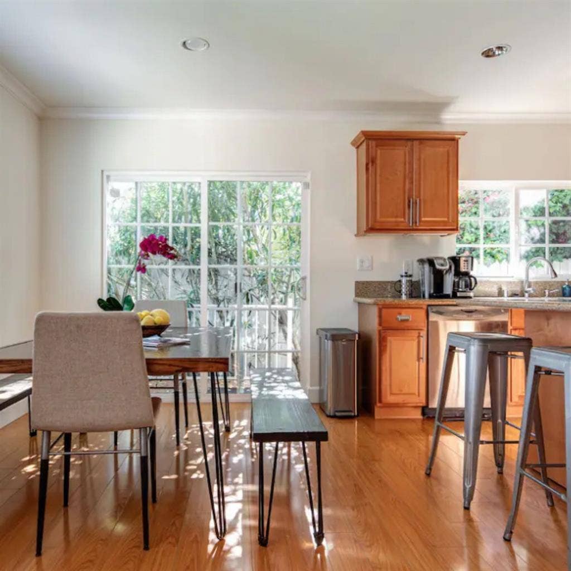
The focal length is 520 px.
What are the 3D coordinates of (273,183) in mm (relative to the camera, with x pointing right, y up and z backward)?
(-104, 888, -4535)

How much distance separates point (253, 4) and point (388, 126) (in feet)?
6.69

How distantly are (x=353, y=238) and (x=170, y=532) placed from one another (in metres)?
2.98

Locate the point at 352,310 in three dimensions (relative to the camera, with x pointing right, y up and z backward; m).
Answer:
(0.57, -0.22, -4.51)

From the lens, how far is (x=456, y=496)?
8.04 feet

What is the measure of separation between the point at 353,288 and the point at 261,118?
1646 mm

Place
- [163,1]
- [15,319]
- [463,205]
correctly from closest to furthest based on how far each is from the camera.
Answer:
[163,1] < [15,319] < [463,205]

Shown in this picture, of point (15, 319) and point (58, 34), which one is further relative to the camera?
point (15, 319)

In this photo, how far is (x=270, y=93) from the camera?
4.05m

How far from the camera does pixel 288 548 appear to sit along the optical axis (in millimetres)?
1951

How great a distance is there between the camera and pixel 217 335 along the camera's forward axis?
2793 millimetres

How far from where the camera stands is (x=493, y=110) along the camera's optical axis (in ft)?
14.6

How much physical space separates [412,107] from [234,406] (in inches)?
113

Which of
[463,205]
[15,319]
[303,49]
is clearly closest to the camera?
[303,49]

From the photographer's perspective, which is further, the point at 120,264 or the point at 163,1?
the point at 120,264

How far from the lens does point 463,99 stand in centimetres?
420

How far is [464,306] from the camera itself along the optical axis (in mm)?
3871

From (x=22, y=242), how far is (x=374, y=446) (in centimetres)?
303

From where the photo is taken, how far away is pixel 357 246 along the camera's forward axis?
450 cm

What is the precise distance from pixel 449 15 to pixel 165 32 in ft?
5.32

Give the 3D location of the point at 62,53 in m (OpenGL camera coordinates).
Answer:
(-1.43, 1.49, -3.35)

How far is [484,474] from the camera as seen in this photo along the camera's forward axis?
9.07ft

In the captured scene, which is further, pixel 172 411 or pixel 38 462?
pixel 172 411
